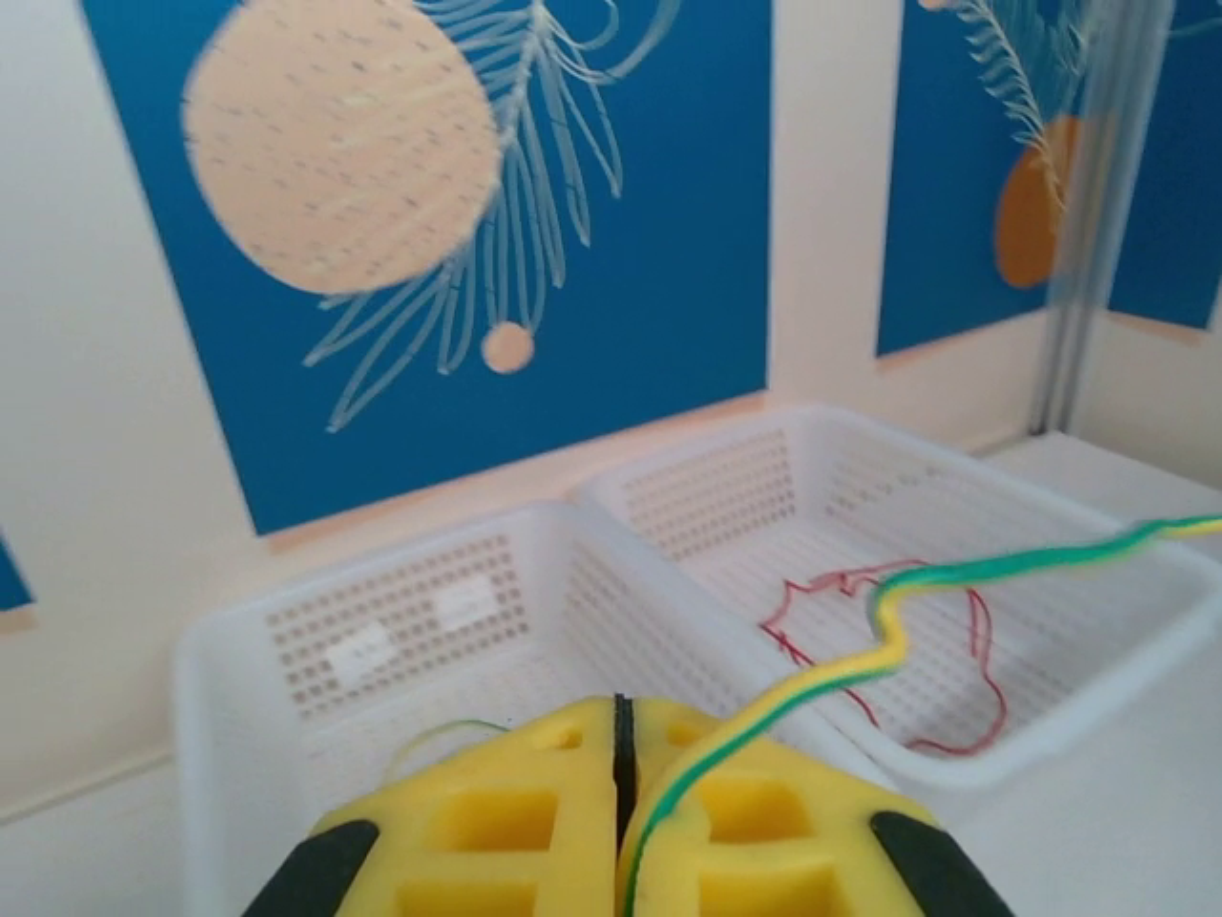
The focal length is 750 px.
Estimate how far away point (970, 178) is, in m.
0.672
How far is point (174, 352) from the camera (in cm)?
42.7
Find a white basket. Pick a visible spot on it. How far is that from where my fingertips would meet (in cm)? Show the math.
Where the fingertips would meet: at (624, 737), depth ≈ 9.4 cm
White basket: at (510, 616), depth ≈ 54.5 cm
Forward = object depth − fingertip depth = 54.5 − 9.4 = 45.1 cm
Right of the fingertips ≈ -7.5 cm
Down from the fingertips ≈ 8.0 cm
Total distance = √(forward² + right² + down²) = √(45.1² + (-7.5)² + 8.0²) = 46.4 cm
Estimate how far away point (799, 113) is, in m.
0.564
